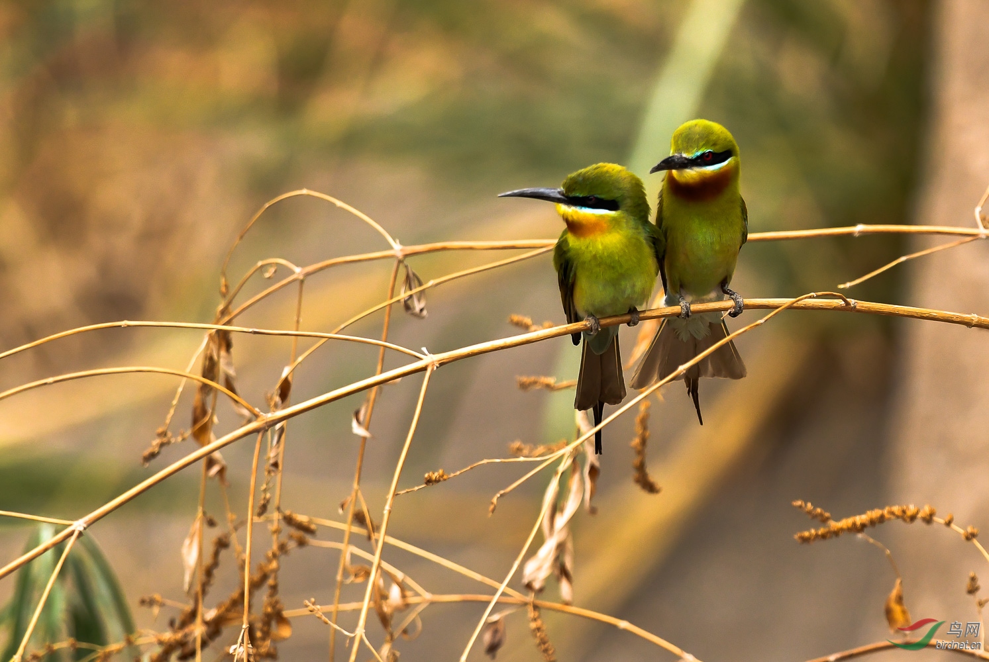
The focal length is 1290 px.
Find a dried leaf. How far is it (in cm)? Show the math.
Position in the image: (555, 533)
Endpoints: (536, 592), (573, 455)
Size in the image = √((573 − 536)² + (592 − 455)²) = 142 px
Real size ≈ 8.2 cm
Distance from the camera = focal length × real size / size in the image = 1290 × 8.2 / 142 = 74.5 cm
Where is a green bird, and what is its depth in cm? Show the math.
Position in the image: (697, 253)
Endpoints: (697, 419), (706, 120)
Size in the image = √((706 − 697)² + (419 − 120)²) = 299 px
Real size ≈ 19.5 cm
Distance from the camera = focal length × real size / size in the image = 1290 × 19.5 / 299 = 84.1 cm
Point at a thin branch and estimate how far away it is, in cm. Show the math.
Position in the image: (515, 602)
Endpoints: (286, 611), (698, 661)
Size in the image = √((698 − 286)² + (661 − 611)²) = 415 px
Real size ≈ 24.8 cm
Distance from the camera = focal length × real size / size in the image = 1290 × 24.8 / 415 = 77.1 cm
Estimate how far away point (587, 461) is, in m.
0.764
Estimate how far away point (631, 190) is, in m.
0.837
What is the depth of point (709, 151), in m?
0.785
